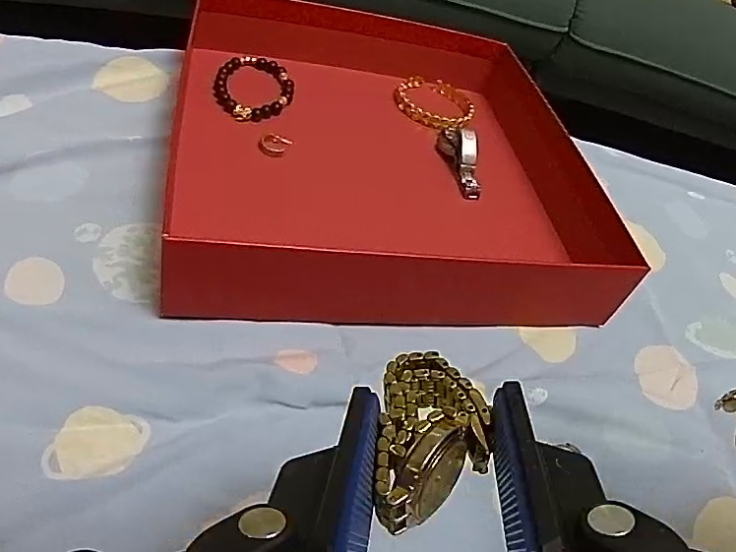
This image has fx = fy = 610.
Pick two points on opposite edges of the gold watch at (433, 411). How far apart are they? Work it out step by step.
Actual size ≈ 3.6 cm
Edge pixels: (428, 518), (437, 353)
Apparent size = √((437 - 428)² + (518 - 353)²) = 165 px
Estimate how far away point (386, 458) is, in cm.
11.3
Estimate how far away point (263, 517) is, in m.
0.08
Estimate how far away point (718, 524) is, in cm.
26.7
